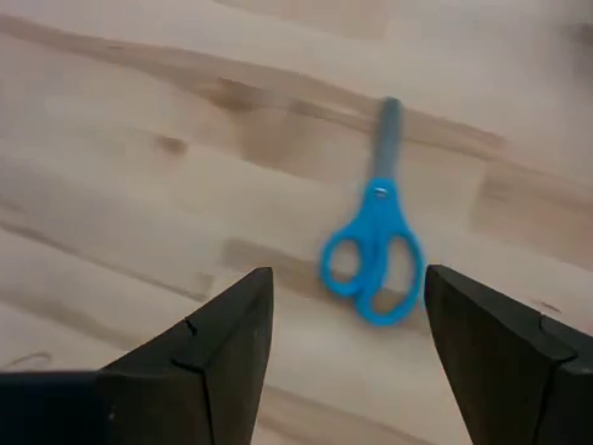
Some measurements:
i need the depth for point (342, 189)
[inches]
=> Around 9.5 inches.
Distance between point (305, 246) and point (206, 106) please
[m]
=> It comes to 0.111 metres.
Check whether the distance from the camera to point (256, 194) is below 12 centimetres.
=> No
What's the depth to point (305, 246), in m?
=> The depth is 0.244 metres.
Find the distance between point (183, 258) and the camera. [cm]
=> Maybe 26.1 centimetres.
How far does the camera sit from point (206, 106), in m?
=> That's 0.263 metres.
